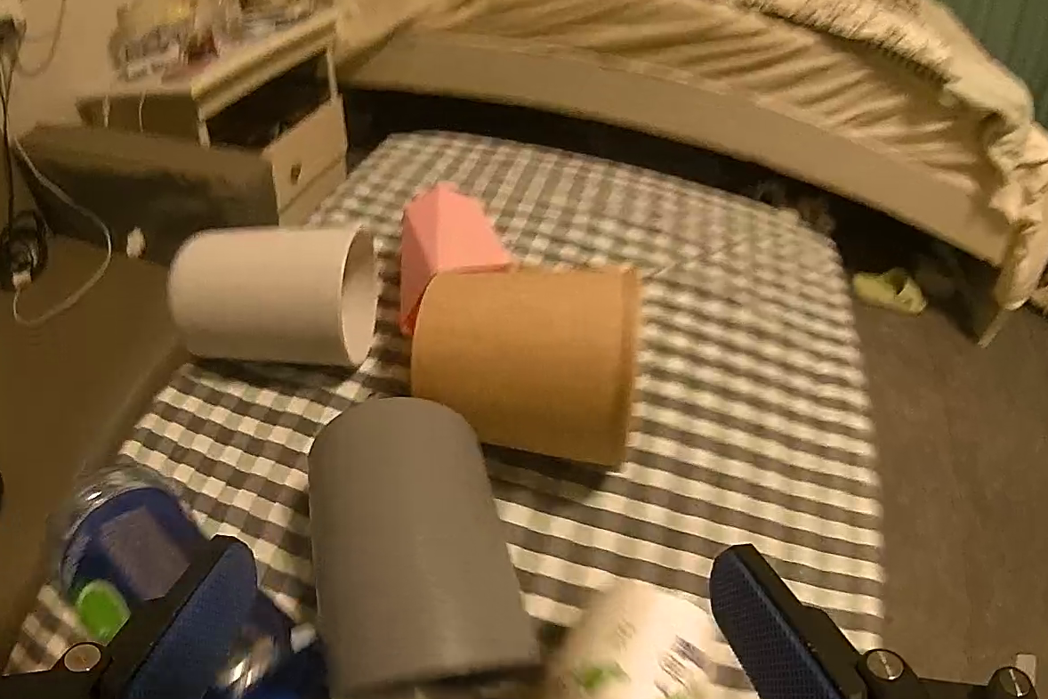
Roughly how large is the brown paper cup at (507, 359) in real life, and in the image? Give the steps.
Physical span ≈ 8.5 cm
Opposite edges: (412, 354), (635, 367)
Span in the image = √((635 - 412)² + (367 - 354)²) = 223 px
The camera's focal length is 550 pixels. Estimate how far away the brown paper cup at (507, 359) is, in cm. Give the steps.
Depth = focal length × physical span / span in the image = 550 × 8.5 / 223 = 21.0 cm
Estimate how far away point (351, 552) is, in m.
0.162
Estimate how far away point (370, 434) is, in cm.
18.5
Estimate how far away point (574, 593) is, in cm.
21.6
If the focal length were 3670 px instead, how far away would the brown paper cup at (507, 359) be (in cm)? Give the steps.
Depth = focal length × physical span / span in the image = 3670 × 8.5 / 223 = 139.9 cm
